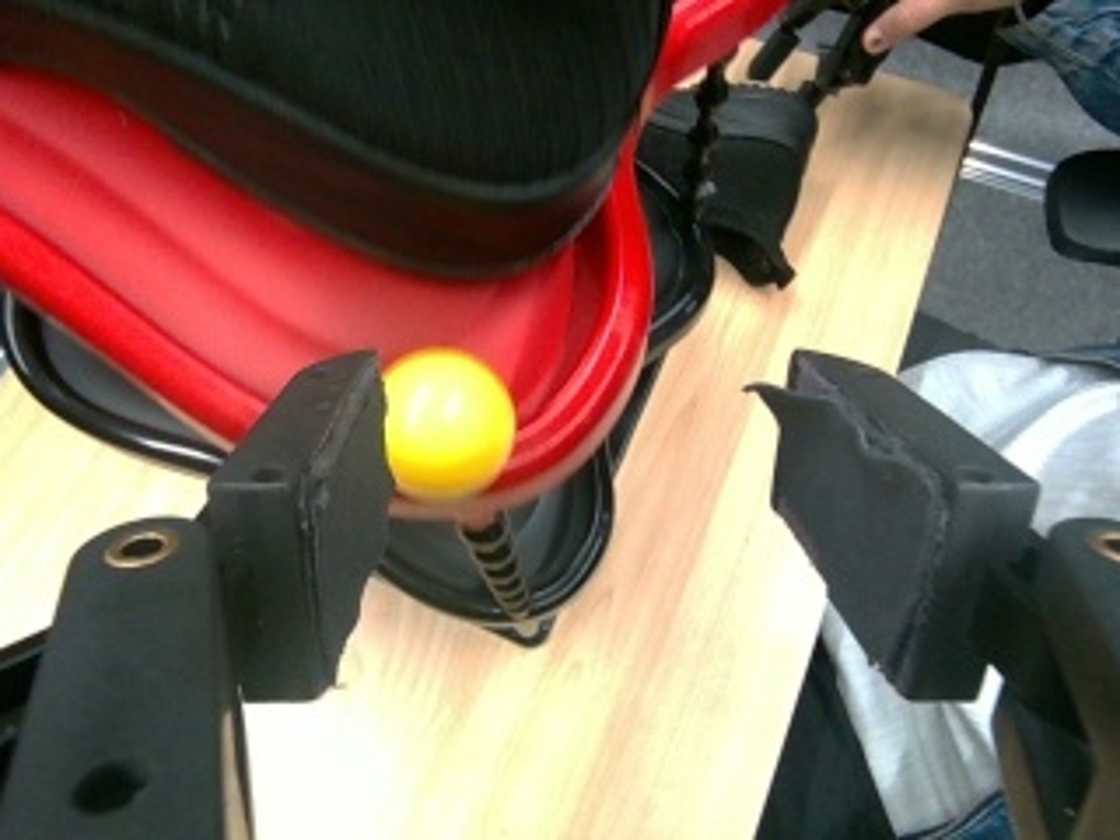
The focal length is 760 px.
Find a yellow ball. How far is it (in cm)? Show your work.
Pixel: (453, 418)
Opposite edges: (451, 351), (451, 498)
Size in the image = 498 − 351 = 147 px
Real size ≈ 2.9 cm
Distance = focal length × real size / size in the image = 760 × 2.9 / 147 = 15.0 cm
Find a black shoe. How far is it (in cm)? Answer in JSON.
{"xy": [418, 120], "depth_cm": 14.0}
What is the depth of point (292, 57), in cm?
13.1
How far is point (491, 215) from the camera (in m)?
0.156
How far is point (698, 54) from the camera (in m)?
0.240
